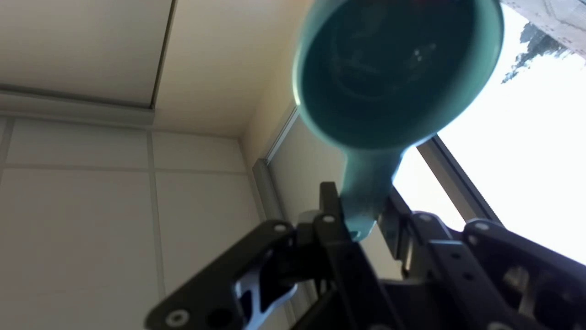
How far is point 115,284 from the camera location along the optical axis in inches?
46.61

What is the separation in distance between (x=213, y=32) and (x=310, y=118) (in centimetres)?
141.3

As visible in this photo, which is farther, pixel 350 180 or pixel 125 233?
pixel 125 233

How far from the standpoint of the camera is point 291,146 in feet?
5.165

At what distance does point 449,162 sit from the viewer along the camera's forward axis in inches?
44.90

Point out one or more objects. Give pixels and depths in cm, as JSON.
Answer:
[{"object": "teal scoop", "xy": [366, 176], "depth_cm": 14.0}]

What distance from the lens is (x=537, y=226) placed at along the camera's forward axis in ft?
3.043

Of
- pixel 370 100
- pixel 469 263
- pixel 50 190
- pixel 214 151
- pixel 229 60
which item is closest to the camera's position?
pixel 469 263

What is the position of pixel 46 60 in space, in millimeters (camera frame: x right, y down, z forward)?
(-933, -394, 1257)

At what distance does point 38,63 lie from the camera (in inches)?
49.49

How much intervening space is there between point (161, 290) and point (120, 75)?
0.882 metres

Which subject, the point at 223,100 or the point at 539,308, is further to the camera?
the point at 223,100

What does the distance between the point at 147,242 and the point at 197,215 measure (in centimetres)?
23.6

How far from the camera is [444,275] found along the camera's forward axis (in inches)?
3.50

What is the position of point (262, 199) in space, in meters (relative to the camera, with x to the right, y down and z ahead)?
(-0.160, 0.161, 1.621)

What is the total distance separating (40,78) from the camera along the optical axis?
1299 millimetres

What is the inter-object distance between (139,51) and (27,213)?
72.5 cm

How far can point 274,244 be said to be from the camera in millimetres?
109
